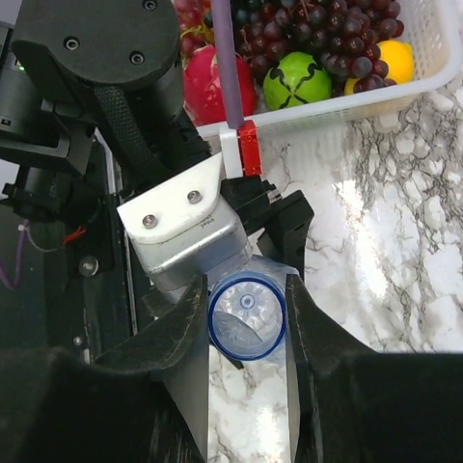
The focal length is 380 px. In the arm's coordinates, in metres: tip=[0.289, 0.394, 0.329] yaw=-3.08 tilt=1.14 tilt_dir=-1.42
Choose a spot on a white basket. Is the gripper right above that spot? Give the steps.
White basket: pixel (431, 19)
Where the gripper would land: (252, 283)
Error right in the image ≈ 0.143 m
Error up in the image ≈ 0.300 m
Image right, in the arm's axes = (cos(yaw), sin(yaw)) = (cos(-3.08), sin(-3.08)) = (-0.998, -0.062)
Image up, in the arm's axes = (-sin(yaw), cos(yaw)) = (0.062, -0.998)
Move = error right · image right + error up · image up = 0.143 · (-0.998, -0.062) + 0.300 · (0.062, -0.998) = (-0.124, -0.308) m
Target = tip + move = (0.289, 0.394) + (-0.124, -0.308) = (0.165, 0.086) m
Length of the move = √((-0.124)² + (-0.308)²) = 0.332 m
Lined up (within 0.02 m)? 0.332 ≥ 0.02, so no
